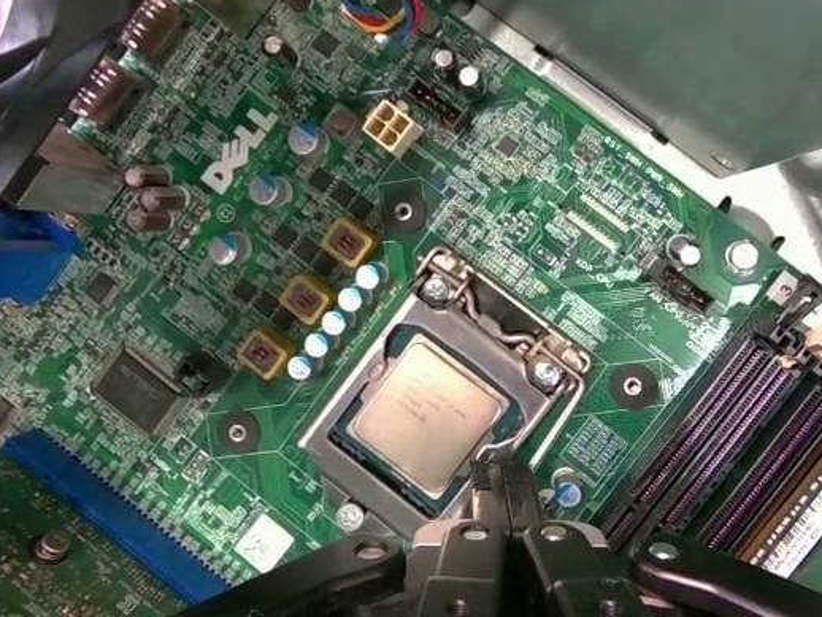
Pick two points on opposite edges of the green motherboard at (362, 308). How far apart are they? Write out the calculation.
Real size ≈ 16.0 cm
Endpoints: (193, 552), (529, 71)
Size in pixels = sqrt((529 - 193)^2 + (552 - 71)^2) = 587 px
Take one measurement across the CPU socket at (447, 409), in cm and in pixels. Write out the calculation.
Real size ≈ 6.8 cm
Endpoints: (373, 516), (519, 307)
Size in pixels = sqrt((519 - 373)^2 + (516 - 307)^2) = 255 px
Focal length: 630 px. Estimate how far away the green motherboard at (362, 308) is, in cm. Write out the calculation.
Depth = focal length * real size / size in pixels = 630 * 16.0 / 587 = 17.2 cm
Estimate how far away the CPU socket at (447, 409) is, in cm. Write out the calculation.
Depth = focal length * real size / size in pixels = 630 * 6.8 / 255 = 16.8 cm
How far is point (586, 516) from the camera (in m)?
0.164
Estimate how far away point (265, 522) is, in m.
0.170
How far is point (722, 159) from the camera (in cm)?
15.8
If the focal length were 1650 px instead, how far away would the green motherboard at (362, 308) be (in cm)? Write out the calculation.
Depth = focal length * real size / size in pixels = 1650 * 16.0 / 587 = 45.0 cm
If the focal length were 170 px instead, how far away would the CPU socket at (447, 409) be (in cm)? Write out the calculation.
Depth = focal length * real size / size in pixels = 170 * 6.8 / 255 = 4.5 cm
